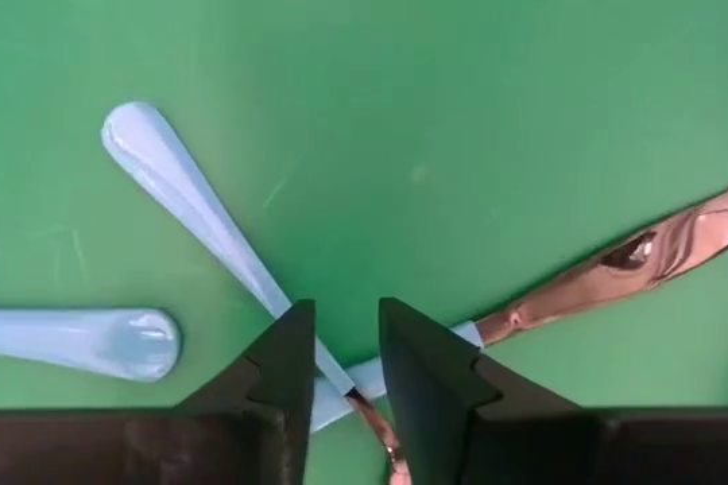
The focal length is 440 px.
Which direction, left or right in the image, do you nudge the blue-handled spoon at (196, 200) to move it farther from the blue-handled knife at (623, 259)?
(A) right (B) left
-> B
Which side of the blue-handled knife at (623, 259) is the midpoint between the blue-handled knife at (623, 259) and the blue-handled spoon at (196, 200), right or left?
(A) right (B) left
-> B
